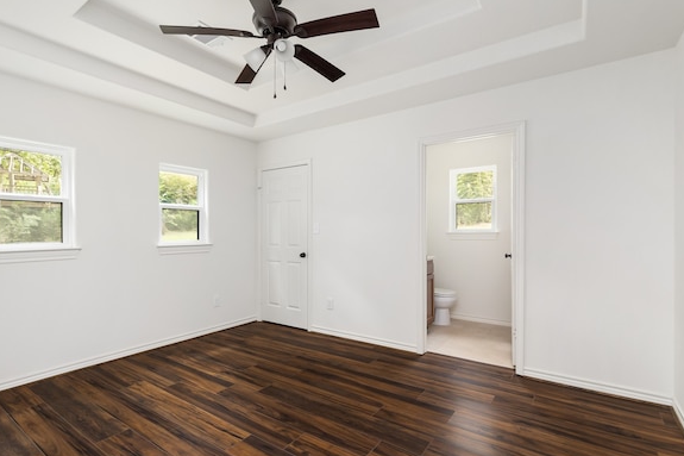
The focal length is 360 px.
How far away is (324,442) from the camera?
84.2 inches

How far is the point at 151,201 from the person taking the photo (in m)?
3.83

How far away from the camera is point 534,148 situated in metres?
3.12

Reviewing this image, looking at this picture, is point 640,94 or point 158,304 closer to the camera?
point 640,94

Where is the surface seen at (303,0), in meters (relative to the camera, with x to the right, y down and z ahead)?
(-0.26, -1.53, 2.44)

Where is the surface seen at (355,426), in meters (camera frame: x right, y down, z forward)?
(0.08, 1.27, 2.31)

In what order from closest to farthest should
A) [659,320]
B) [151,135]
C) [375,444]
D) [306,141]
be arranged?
1. [375,444]
2. [659,320]
3. [151,135]
4. [306,141]

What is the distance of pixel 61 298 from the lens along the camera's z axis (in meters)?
3.14

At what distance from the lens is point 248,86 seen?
11.8ft

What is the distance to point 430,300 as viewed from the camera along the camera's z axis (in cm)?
455

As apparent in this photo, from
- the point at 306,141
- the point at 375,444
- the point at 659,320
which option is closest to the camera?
the point at 375,444

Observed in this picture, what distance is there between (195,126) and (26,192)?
1818mm

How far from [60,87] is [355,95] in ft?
8.70

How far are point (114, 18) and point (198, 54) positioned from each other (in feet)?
2.25

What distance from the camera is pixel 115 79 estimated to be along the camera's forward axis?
302cm

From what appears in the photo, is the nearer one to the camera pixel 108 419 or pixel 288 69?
pixel 108 419

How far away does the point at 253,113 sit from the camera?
4.34 meters

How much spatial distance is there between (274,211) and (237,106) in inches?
57.4

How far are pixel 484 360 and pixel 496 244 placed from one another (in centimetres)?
188

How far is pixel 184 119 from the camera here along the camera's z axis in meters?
4.02

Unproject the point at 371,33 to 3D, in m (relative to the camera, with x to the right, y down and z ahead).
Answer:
(0.23, -1.49, 2.81)

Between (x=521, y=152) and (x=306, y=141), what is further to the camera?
(x=306, y=141)

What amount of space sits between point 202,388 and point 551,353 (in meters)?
2.86
